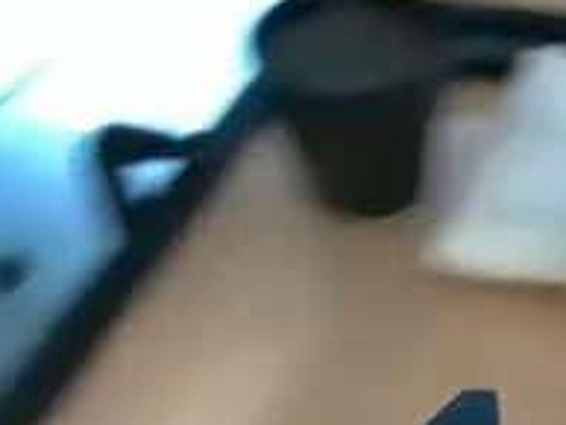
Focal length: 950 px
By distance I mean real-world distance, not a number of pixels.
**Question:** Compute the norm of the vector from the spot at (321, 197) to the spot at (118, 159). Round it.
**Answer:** 13cm

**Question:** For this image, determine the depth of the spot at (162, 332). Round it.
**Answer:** 52cm

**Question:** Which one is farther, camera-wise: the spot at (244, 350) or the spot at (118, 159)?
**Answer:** The spot at (118, 159)

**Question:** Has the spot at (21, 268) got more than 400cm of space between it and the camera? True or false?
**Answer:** False

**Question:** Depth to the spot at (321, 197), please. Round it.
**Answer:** 57cm

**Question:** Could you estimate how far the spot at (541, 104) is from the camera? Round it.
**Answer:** 54cm

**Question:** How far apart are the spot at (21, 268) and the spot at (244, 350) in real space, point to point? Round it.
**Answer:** 131cm

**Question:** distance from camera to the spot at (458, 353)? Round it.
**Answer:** 47cm

